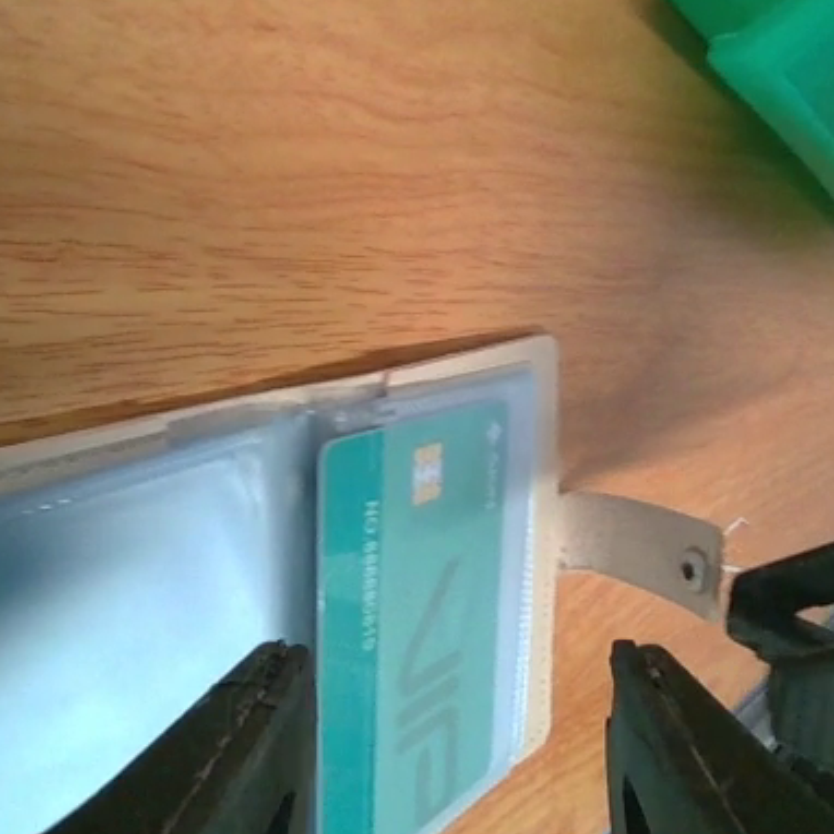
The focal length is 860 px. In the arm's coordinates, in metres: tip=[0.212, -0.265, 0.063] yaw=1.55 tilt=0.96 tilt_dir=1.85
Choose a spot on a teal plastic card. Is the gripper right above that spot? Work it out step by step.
Teal plastic card: pixel (411, 492)
Where the gripper would land: (192, 577)
Gap right in the picture ~ 0.047 m
Gap up in the picture ~ 0.001 m
Picture right, in the arm's axes = (cos(yaw), sin(yaw)) = (cos(1.55), sin(1.55)) = (0.021, 1.000)
Picture up, in the arm's axes = (-sin(yaw), cos(yaw)) = (-1.000, 0.021)
Move = gap right * picture right + gap up * picture up = 0.047 * (0.021, 1.000) + 0.001 * (-1.000, 0.021) = (0.000, 0.047) m
Target = tip + move = (0.212, -0.265) + (0.000, 0.047) = (0.212, -0.218) m
Length of the move = sqrt(0.000**2 + 0.047**2) = 0.047 m
Lined up (within 0.02 m)? 0.047 >= 0.02, so no
